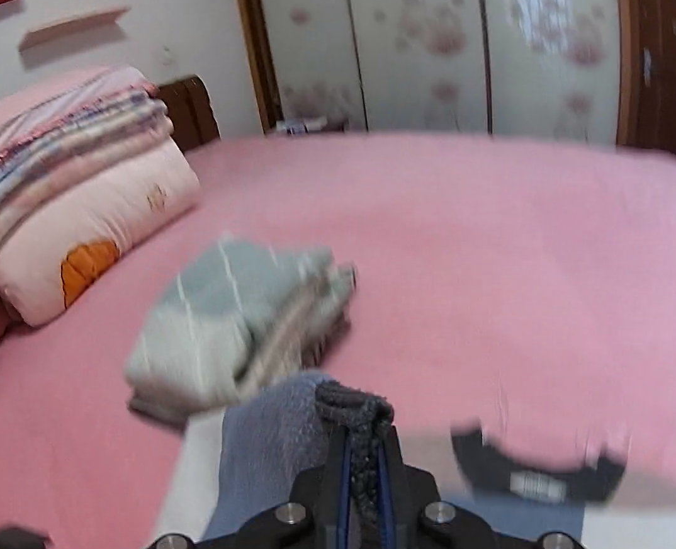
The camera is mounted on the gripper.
Input: Please report the distance between the lens and the spot at pixel (x=143, y=531). Give it in m. Round it. Tell me briefly.
Output: Looks like 0.28 m.
Input: Please report the distance between the lens and the spot at pixel (x=214, y=80). Give it in m. Round it. Tell me briefly.
Output: Looks like 1.90 m.
Input: Please report the distance between the lens and the spot at pixel (x=235, y=235). Give it in m. Round it. Tell me briefly.
Output: Looks like 0.84 m.
Input: Please report the distance between the lens and the spot at pixel (x=484, y=182). Give it in m. Round it. Tell me briefly.
Output: Looks like 0.88 m.
Input: Please report the distance between the lens and the spot at pixel (x=281, y=141). Give it in m. Round it. Tell me briefly.
Output: Looks like 1.62 m.
Input: Please report the distance between the lens and the spot at pixel (x=286, y=544). Give it in m. Round it. Tell me briefly.
Output: Looks like 0.06 m.
Input: Along the viewing direction, how far away is the spot at pixel (x=456, y=30)? Give it in m. Round it. Tell me briefly.
Output: Maybe 1.63 m.
